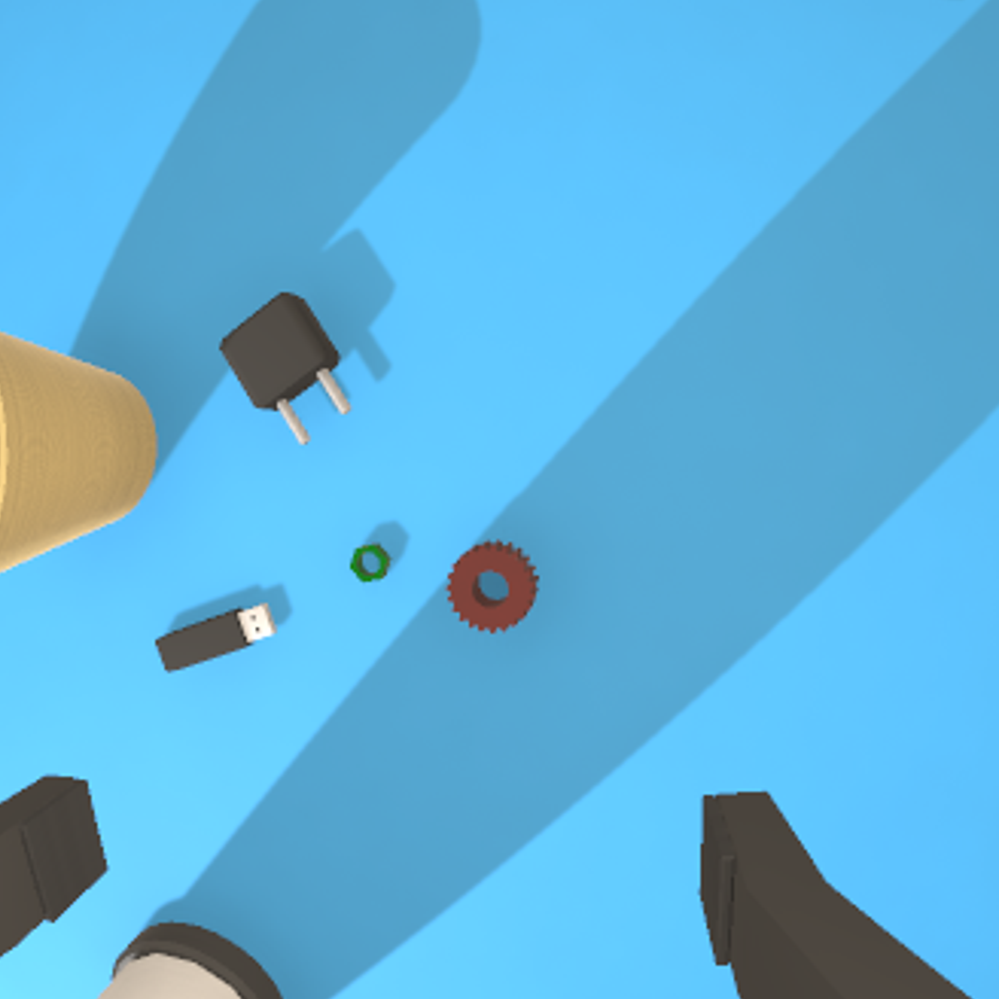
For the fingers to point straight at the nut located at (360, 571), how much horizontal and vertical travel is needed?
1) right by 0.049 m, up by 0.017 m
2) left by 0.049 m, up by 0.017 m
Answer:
2
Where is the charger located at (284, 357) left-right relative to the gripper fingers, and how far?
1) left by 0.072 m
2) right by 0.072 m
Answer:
1
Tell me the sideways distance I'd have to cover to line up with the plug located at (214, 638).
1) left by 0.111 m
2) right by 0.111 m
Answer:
1
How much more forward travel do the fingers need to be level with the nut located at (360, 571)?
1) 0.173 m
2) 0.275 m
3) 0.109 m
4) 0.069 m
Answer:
1
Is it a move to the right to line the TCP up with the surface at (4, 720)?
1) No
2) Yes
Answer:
1
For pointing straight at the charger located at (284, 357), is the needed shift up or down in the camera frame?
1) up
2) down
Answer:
1
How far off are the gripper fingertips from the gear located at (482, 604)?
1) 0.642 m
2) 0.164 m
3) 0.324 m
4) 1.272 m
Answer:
2
